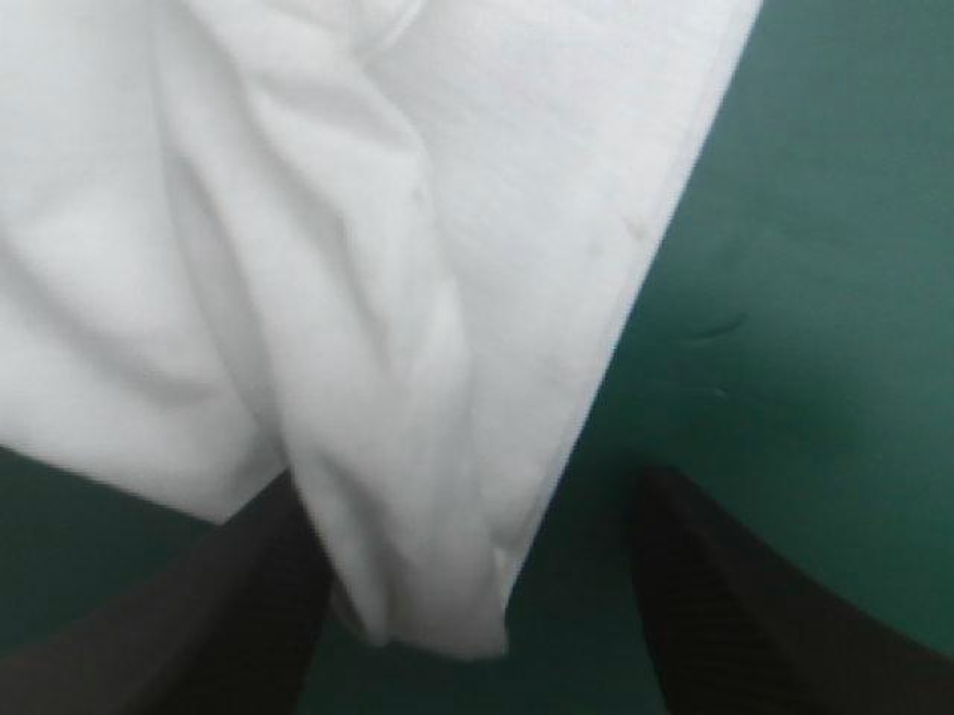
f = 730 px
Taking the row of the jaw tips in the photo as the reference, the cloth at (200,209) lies above it.
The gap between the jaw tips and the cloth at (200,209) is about 66 millimeters.
